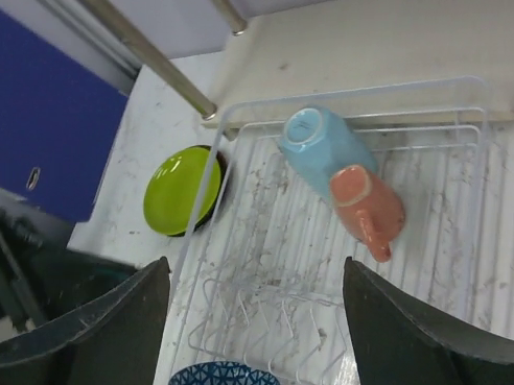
**Question:** Would the terracotta mug have to move rightward in the picture to reach its centre?
**Answer:** No

**Question:** Would moving the gripper left in the camera's view bring it closer to the light blue cup?
**Answer:** No

**Question:** To drag the terracotta mug toward the centre of the photo, which way should it be pulled, left or right?
**Answer:** Left

**Question:** Discarding the one that sits higher in the picture, which of the terracotta mug or the light blue cup is kept?
**Answer:** The terracotta mug

